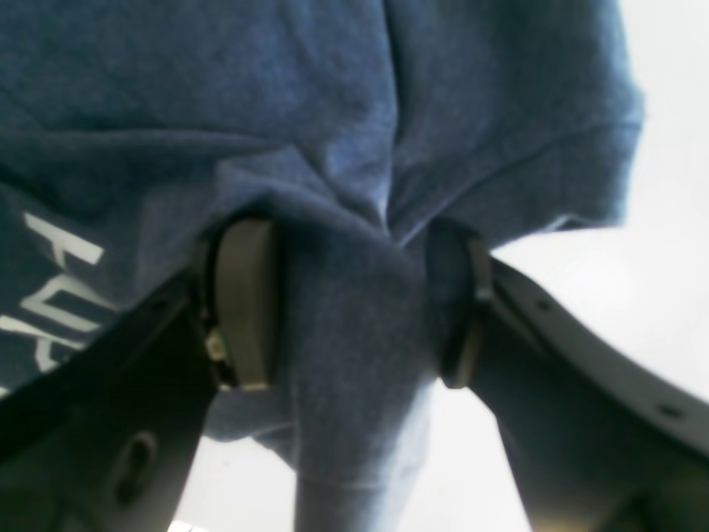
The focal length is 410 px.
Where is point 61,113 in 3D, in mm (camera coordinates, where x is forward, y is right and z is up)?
(122, -89, 46)

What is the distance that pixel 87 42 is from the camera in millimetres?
118

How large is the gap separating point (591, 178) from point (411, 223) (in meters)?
0.05

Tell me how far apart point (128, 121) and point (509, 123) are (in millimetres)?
115

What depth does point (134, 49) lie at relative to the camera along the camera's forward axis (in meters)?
0.12

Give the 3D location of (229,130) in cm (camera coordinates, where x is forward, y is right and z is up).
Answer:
(12.2, -3.8, 4.1)

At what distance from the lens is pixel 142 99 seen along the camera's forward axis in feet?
0.40

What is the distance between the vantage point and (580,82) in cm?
11.0

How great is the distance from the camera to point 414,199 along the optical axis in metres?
0.13

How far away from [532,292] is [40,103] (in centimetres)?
14.7

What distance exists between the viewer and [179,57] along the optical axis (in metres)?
0.12

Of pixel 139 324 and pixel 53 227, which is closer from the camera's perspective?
pixel 139 324

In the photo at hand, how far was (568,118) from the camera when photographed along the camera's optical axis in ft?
0.37

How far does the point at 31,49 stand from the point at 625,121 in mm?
171

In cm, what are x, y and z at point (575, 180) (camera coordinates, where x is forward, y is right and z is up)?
(11.7, 6.4, 2.5)

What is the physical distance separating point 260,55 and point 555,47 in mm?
83

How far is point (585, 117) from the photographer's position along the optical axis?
11.2 cm

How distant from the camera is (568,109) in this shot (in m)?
0.11

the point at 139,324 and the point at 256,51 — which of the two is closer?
the point at 139,324

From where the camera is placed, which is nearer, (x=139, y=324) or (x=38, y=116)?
(x=139, y=324)

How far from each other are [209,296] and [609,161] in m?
0.11
